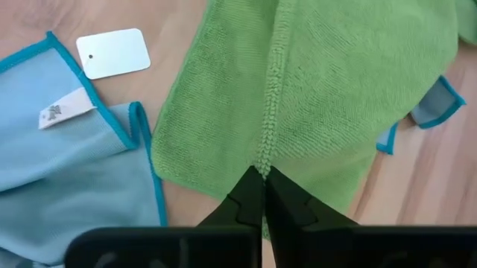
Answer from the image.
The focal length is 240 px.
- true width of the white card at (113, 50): 0.04 m
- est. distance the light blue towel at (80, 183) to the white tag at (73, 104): 0.06 m
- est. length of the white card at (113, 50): 0.05 m
